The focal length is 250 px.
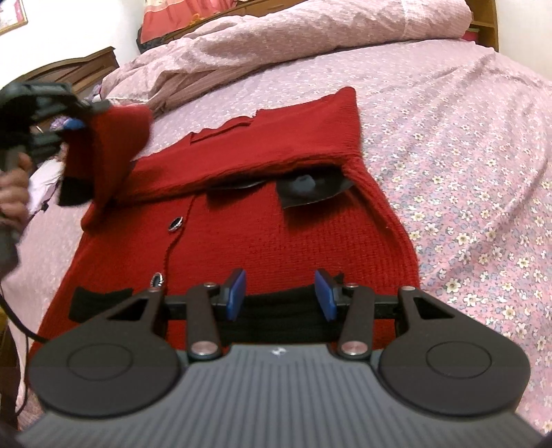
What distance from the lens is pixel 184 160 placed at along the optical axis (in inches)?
14.32

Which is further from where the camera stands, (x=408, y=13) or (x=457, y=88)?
(x=408, y=13)

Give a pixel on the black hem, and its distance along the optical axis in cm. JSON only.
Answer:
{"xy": [276, 320], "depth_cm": 16.8}

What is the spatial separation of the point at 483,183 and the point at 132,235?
384mm

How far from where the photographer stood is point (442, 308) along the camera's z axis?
2.66 inches

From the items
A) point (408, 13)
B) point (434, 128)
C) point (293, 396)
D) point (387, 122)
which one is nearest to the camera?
point (293, 396)

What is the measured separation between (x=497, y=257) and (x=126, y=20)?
302.9 centimetres

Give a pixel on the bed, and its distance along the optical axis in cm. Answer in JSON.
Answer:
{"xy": [465, 144], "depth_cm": 22.1}

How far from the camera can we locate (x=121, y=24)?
1.637 metres

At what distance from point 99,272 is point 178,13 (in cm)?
270.6

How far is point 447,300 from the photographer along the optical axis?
5.35 inches

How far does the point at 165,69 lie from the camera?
590 millimetres

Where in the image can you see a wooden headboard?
[79,69]

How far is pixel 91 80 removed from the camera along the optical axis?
1326 millimetres

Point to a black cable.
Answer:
(17, 324)

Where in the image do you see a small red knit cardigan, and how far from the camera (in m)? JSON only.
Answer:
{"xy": [276, 221], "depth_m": 0.224}

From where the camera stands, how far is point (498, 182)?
17.2 centimetres

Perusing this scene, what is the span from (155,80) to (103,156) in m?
0.583

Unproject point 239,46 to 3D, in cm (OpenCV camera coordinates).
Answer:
(-10.9, -45.2, 59.2)

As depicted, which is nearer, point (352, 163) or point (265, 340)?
point (265, 340)

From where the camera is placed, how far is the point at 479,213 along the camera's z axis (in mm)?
166

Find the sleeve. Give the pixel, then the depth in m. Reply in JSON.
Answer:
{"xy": [110, 151], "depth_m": 0.233}

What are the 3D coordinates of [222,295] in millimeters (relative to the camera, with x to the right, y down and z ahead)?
(-23, 33, 95)
